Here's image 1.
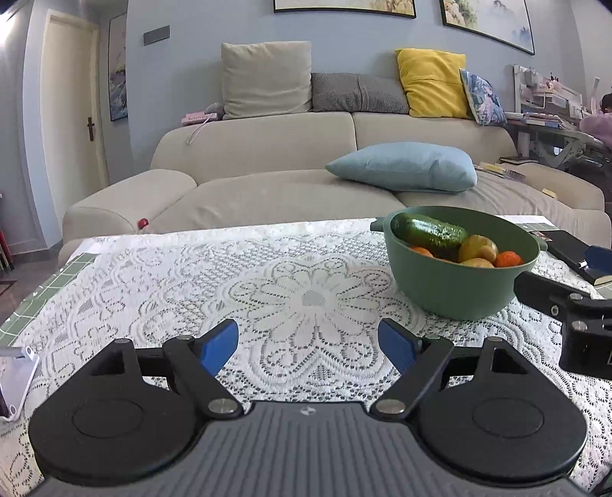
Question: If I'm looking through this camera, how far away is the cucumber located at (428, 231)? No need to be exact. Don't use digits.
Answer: Three hundred one millimetres

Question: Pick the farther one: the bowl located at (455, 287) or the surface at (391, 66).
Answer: The surface at (391, 66)

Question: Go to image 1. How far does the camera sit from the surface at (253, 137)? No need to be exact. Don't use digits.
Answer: One thousand two hundred sixteen millimetres

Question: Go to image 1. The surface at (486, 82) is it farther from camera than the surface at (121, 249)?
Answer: Yes

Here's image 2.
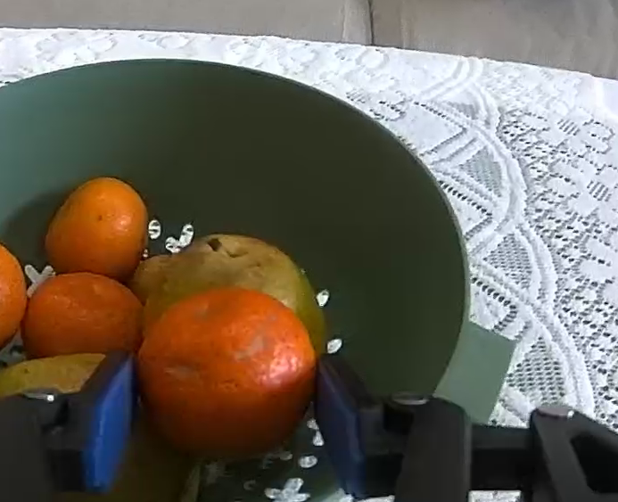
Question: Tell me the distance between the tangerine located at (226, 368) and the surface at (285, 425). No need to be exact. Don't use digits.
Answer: Eighteen millimetres

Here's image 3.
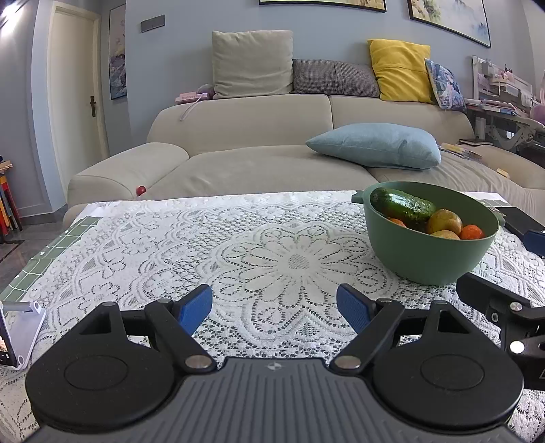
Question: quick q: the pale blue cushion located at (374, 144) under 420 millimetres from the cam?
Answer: No

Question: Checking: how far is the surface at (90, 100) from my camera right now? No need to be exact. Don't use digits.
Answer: Two thousand nineteen millimetres

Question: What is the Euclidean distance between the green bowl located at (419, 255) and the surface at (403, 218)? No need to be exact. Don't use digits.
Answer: Seventy-eight millimetres

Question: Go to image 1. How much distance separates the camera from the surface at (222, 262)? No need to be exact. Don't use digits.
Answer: Four hundred forty-three millimetres

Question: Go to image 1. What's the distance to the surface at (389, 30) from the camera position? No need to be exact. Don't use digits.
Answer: One thousand one hundred sixty-one millimetres

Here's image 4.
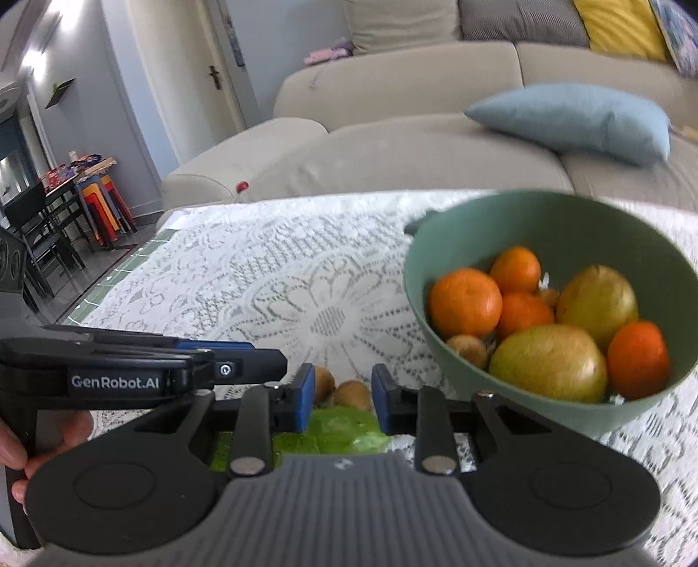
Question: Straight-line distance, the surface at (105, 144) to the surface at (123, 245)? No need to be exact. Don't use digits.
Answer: Eight hundred eighty-one millimetres

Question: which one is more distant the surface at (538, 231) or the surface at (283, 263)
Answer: The surface at (283, 263)

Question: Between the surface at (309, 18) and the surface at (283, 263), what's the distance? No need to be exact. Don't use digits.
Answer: One thousand three hundred sixty-six millimetres

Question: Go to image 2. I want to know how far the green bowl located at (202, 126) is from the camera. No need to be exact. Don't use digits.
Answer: Two hundred sixty-four millimetres

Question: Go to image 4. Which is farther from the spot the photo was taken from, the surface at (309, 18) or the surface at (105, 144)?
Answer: The surface at (105, 144)

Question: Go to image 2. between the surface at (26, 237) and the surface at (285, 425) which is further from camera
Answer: The surface at (26, 237)

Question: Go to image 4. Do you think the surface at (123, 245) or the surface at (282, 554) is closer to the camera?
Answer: The surface at (282, 554)

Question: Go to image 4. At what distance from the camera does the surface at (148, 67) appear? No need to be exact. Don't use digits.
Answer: One thousand six hundred seventy-four millimetres

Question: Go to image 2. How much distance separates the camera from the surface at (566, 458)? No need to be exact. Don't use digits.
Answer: Seventy-nine millimetres

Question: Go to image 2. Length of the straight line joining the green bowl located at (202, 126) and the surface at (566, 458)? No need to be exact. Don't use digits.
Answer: Two hundred fourteen millimetres

